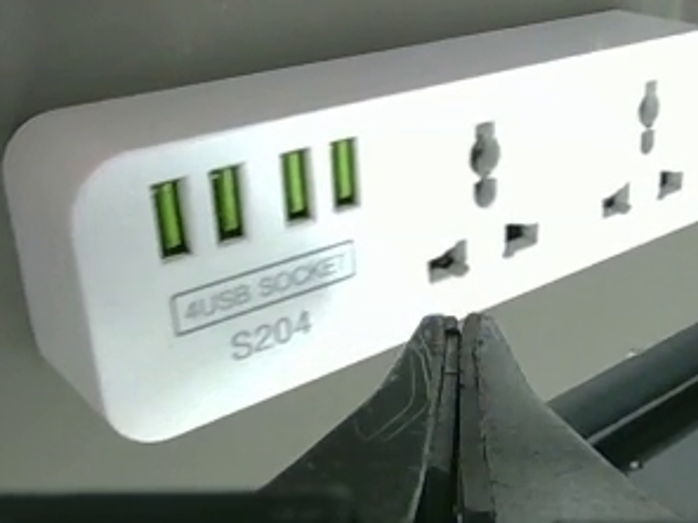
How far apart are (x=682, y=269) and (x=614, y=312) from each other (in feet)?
0.106

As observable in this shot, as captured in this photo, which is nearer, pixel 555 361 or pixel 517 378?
pixel 517 378

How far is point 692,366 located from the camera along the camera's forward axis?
13.07 inches

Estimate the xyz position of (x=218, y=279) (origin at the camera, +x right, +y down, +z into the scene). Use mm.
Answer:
(-20, 3, 149)

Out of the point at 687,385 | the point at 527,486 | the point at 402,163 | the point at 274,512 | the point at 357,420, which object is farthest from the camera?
the point at 687,385

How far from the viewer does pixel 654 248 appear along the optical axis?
266mm

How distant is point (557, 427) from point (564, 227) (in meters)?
0.103

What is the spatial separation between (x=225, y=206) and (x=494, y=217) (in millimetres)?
58

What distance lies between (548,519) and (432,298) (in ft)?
0.352

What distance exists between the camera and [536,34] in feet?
0.655

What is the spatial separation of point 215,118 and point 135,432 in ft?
0.166

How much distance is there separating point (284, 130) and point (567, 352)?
0.138 metres

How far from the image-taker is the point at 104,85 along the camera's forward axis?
16.1cm

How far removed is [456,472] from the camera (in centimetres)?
8.7

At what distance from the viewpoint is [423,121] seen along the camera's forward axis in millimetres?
163

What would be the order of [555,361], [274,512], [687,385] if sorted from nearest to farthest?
1. [274,512]
2. [555,361]
3. [687,385]

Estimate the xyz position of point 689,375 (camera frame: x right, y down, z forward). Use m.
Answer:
(0.127, 0.043, 0.332)

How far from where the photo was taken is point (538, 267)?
7.57 inches

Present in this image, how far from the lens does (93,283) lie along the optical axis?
138 mm

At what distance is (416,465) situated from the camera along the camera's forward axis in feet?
0.285

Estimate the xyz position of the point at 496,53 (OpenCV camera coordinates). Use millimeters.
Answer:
(30, -43, 184)

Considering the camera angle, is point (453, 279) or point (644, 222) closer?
point (453, 279)

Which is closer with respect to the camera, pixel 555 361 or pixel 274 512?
pixel 274 512
